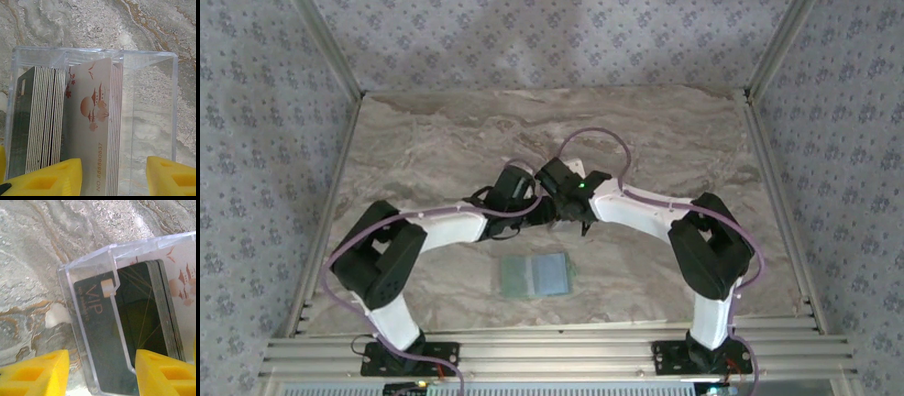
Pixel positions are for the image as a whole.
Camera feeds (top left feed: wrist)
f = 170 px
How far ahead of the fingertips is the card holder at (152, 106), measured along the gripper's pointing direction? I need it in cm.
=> Looks like 7.7 centimetres.
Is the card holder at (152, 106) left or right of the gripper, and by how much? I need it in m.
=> It comes to 0.039 metres to the right.
